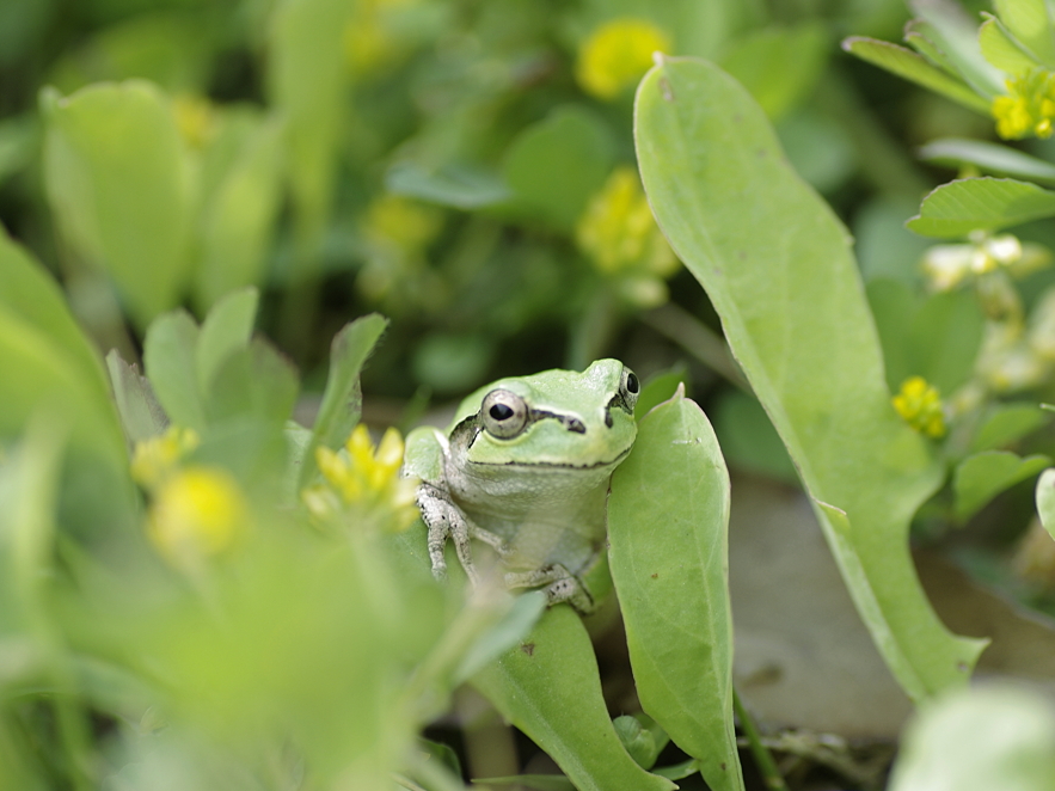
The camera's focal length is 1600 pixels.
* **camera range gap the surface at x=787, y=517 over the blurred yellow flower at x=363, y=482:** 0.036m.
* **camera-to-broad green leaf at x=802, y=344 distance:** 0.106m.
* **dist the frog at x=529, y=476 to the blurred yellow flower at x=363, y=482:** 0.023m.
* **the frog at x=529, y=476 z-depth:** 0.110m.
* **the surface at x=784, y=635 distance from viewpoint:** 0.116m.
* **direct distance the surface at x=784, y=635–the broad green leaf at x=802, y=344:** 0.023m.
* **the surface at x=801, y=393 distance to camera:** 0.106m.
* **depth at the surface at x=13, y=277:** 0.092m.
